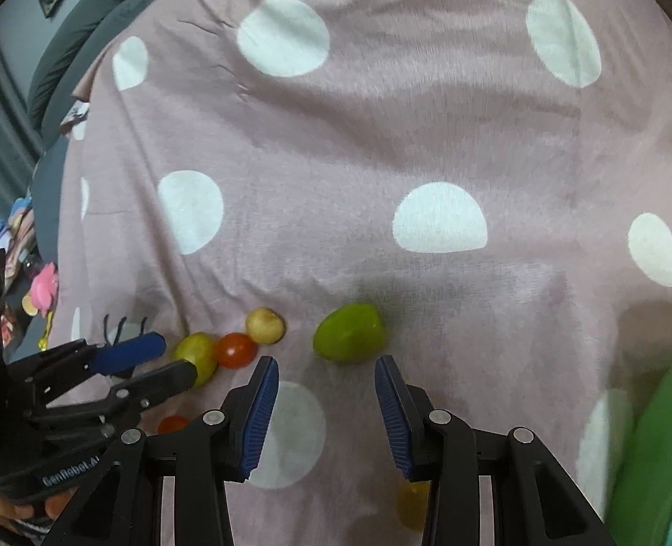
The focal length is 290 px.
From the camera, how far is the surface at (330, 446)? (Unit: inches) Just the number.
5
Need depth of the surface at (360, 110) from the camera. (Unit: inches) Just the number.
7
For the log: distance between the surface at (243, 513) and the surface at (548, 171)? (Unit: inches) Just the number.
12
